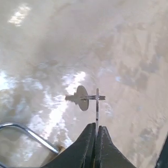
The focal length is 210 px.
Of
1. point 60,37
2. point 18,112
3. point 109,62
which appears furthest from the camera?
point 109,62

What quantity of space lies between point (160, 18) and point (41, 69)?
211 mm

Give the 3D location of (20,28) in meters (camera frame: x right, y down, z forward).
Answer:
(-0.068, -0.058, 0.235)

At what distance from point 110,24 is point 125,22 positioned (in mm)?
26

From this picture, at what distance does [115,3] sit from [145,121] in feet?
0.57

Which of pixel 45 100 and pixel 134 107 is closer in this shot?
pixel 45 100

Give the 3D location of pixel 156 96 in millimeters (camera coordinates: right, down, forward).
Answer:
(111, 20, 309)

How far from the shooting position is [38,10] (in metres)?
0.24

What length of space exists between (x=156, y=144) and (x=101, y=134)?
21.7 centimetres

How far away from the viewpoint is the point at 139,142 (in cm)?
28.8

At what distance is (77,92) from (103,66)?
0.05m

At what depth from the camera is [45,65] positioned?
242 millimetres

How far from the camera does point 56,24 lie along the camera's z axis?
0.25 metres

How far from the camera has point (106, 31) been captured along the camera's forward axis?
281 millimetres

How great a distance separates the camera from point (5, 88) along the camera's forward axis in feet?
0.73

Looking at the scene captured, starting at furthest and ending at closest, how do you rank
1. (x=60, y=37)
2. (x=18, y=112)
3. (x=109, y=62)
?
(x=109, y=62) → (x=60, y=37) → (x=18, y=112)

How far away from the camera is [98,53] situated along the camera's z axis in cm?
27.3

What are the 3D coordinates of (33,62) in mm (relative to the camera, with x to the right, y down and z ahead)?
(-54, -23, 237)

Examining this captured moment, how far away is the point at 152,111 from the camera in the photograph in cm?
30.3

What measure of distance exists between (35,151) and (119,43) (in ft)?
0.57

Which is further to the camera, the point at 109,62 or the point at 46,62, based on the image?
the point at 109,62

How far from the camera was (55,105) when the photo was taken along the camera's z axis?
0.796 ft
